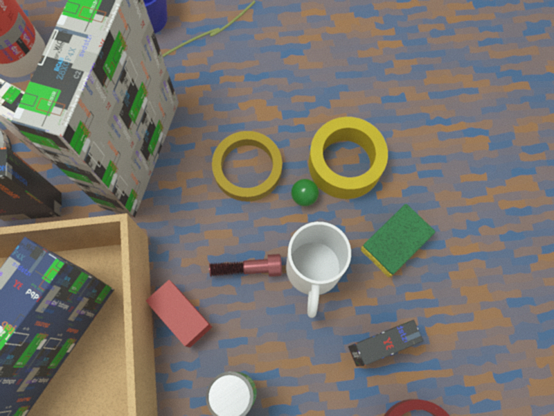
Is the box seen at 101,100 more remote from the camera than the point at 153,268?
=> No
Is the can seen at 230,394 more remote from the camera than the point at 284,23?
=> No
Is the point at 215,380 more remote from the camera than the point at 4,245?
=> No
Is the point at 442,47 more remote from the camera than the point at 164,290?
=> Yes
